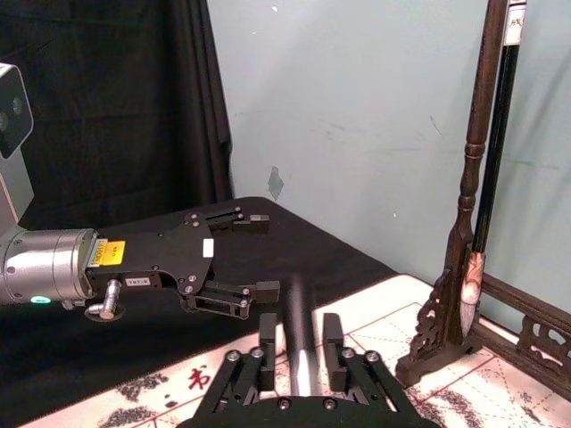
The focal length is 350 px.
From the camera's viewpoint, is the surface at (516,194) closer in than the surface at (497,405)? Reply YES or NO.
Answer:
NO.
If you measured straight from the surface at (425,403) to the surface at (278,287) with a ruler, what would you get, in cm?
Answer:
Approximately 16.1 centimetres.
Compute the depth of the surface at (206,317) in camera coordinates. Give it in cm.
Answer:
Approximately 41.5 centimetres.
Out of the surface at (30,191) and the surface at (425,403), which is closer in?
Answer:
The surface at (30,191).
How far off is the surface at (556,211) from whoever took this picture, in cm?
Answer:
Approximately 30.9 centimetres.
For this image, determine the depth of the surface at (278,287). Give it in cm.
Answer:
Approximately 27.1 centimetres.
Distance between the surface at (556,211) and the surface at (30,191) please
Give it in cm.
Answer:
Approximately 42.5 centimetres.
